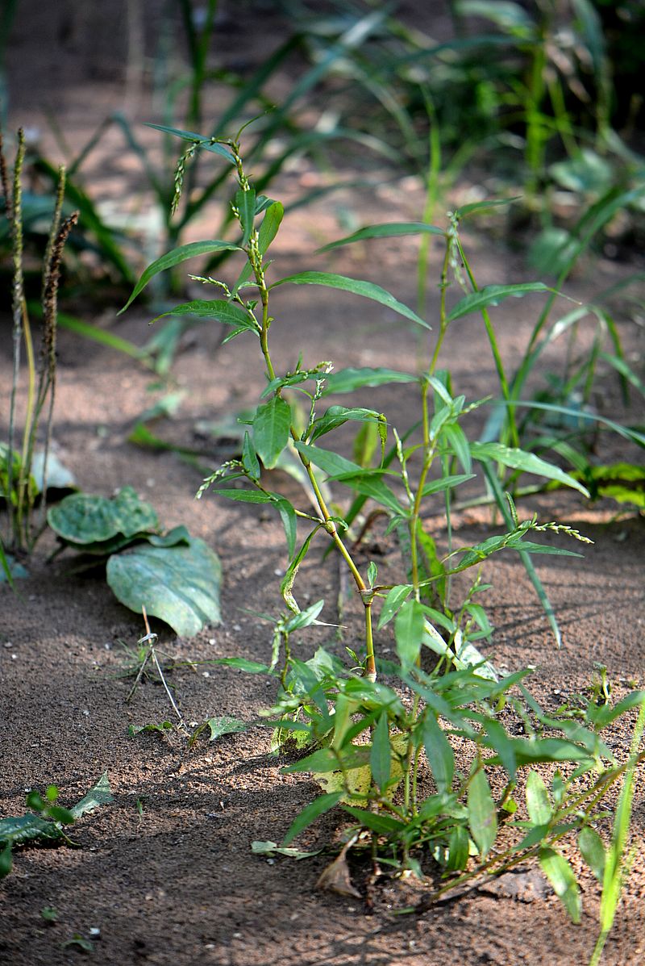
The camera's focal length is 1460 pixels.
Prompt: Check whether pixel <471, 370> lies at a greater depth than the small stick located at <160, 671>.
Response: Yes

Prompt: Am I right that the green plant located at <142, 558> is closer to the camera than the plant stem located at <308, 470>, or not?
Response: No

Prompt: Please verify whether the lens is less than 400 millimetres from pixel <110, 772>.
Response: No

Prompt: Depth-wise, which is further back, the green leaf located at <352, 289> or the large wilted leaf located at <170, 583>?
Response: The large wilted leaf

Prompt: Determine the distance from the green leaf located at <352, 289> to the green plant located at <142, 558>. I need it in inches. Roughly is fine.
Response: Around 10 inches

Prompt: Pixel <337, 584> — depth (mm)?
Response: Around 814 millimetres

